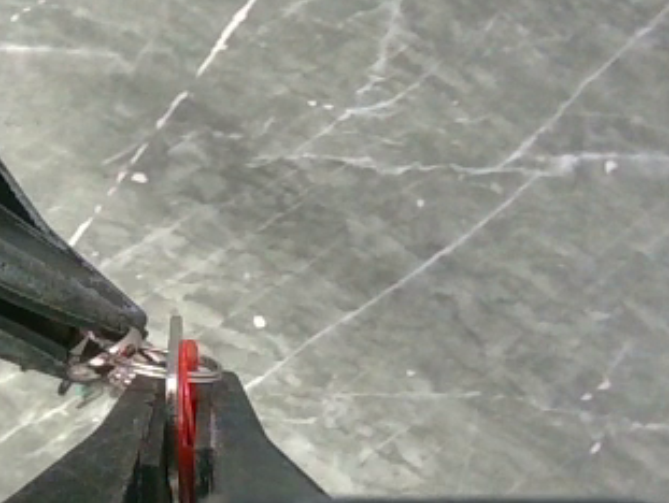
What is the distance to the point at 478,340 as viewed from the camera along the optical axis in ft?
1.77

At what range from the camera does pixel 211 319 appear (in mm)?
493

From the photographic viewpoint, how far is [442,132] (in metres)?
0.56

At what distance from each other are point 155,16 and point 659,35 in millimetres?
355

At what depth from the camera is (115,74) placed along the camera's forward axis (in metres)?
0.51

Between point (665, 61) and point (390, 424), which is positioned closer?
point (390, 424)

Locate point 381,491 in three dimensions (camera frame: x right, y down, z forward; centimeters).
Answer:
(2.7, 14.1, 50.0)

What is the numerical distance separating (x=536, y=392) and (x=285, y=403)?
162 mm

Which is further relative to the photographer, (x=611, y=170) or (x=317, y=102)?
(x=611, y=170)

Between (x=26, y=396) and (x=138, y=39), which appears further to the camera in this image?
(x=138, y=39)

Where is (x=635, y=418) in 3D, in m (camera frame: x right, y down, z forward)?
(0.189, 0.106, 0.559)

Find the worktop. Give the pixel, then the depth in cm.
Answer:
(450,267), 54.5 cm

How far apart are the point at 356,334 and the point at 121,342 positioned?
1.217ft

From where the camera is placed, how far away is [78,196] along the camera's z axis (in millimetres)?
486

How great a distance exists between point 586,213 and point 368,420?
0.672 feet

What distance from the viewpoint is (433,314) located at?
0.54 meters

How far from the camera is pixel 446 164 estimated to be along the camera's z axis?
56.0 cm

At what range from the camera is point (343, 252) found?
0.53 meters
